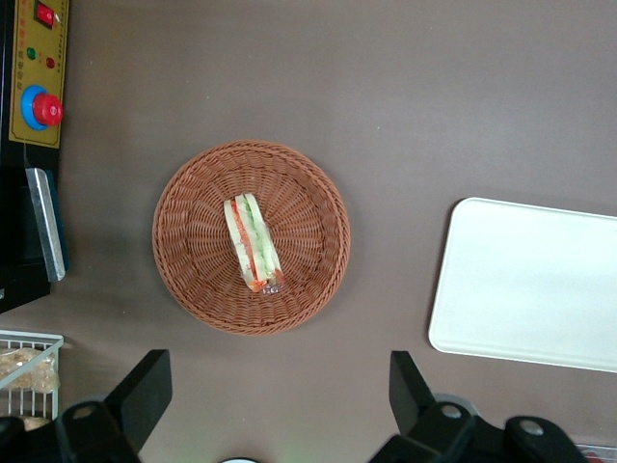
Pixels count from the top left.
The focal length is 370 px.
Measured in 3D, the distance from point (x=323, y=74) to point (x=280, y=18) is 102 mm.
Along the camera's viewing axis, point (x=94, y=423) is 99 mm out.
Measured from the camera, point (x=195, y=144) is 581 mm away.
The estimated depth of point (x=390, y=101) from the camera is 573 mm.
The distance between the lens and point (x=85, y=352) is 633 mm.
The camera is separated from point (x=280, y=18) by 553 mm.
